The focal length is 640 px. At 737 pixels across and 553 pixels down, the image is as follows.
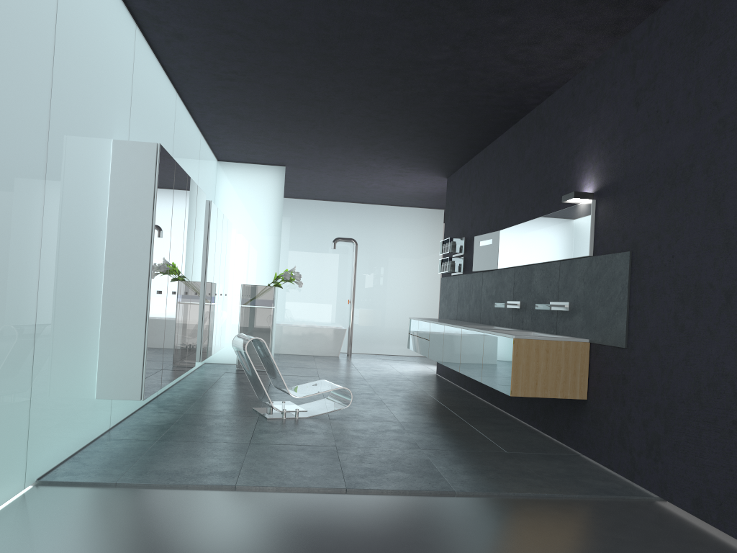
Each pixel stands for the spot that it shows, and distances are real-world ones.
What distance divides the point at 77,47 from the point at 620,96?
14.6 ft

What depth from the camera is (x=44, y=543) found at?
3.28 m

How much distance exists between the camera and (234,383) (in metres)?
9.42

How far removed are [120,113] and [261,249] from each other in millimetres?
6393

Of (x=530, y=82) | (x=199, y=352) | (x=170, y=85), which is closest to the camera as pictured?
(x=530, y=82)

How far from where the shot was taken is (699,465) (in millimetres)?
4251

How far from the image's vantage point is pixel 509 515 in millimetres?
4143

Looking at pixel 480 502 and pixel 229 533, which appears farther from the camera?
pixel 480 502

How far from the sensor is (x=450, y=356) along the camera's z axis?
26.9 feet

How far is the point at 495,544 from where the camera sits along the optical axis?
362 centimetres

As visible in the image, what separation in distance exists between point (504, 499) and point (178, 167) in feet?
14.2

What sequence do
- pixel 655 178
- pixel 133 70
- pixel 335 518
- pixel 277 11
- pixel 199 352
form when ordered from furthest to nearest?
pixel 199 352 → pixel 133 70 → pixel 277 11 → pixel 655 178 → pixel 335 518

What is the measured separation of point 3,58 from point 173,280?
3.17m

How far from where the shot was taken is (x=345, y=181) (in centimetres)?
1324

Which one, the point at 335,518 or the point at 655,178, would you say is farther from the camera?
the point at 655,178

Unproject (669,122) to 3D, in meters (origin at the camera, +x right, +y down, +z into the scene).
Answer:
(2.29, -1.28, 4.85)

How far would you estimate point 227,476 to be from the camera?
15.1ft

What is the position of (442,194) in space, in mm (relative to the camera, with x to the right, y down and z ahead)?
(1642, -2128, 14201)

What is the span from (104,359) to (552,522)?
12.4 feet

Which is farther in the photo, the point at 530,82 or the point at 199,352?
the point at 199,352

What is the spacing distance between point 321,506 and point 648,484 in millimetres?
2538

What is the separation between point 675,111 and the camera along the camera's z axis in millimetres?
4785

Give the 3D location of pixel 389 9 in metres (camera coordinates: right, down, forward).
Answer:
(0.17, -2.37, 5.38)
